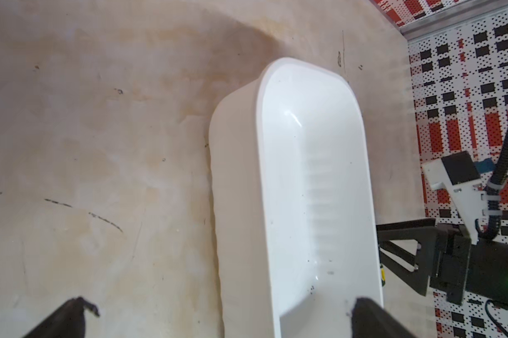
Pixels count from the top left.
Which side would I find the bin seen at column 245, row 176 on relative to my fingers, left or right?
right
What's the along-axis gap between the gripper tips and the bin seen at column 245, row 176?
roughly 0.096 m
